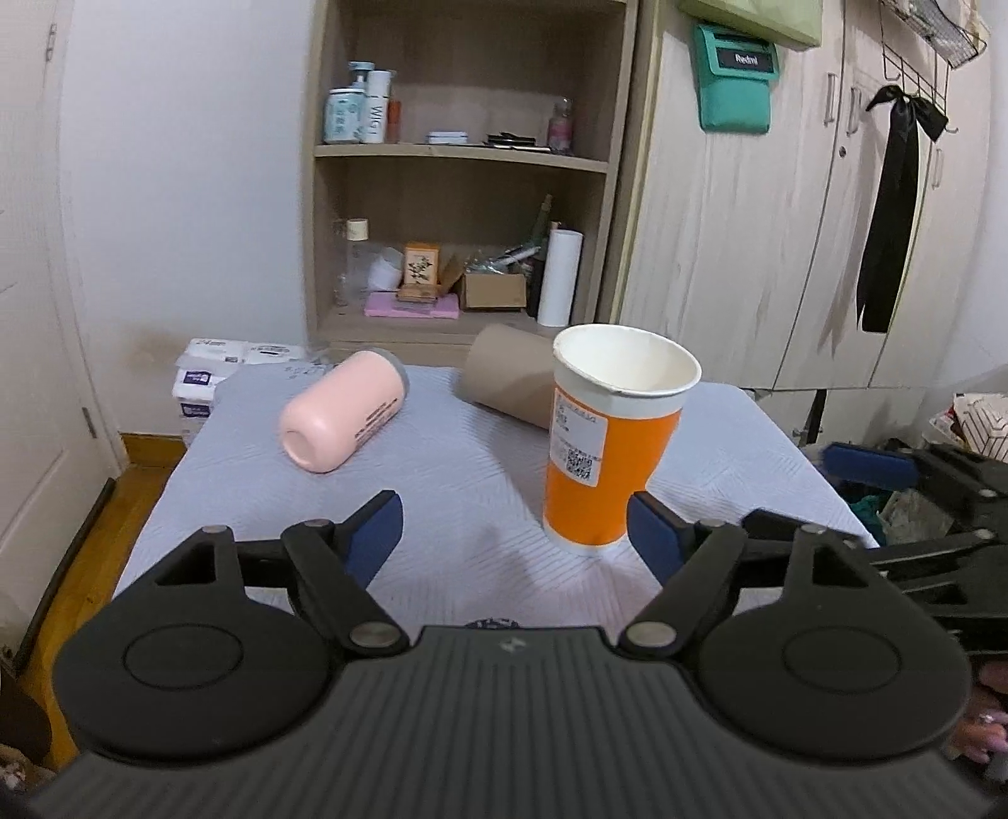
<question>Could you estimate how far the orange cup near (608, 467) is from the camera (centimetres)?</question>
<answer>24.9</answer>
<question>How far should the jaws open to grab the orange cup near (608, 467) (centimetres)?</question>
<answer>6.8</answer>
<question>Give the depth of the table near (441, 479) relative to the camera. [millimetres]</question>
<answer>347</answer>
